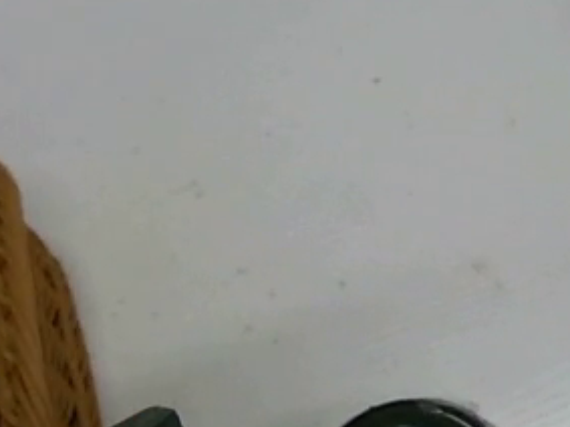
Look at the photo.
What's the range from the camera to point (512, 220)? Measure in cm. ~34.8cm
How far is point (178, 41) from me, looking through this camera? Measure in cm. ~46.2cm
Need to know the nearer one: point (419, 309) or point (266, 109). point (419, 309)
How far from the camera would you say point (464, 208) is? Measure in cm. ~35.8cm
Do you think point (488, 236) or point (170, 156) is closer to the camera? point (488, 236)
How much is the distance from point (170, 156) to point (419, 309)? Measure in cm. ~15.5cm
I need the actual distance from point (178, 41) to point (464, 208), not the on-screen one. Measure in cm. ~19.5cm
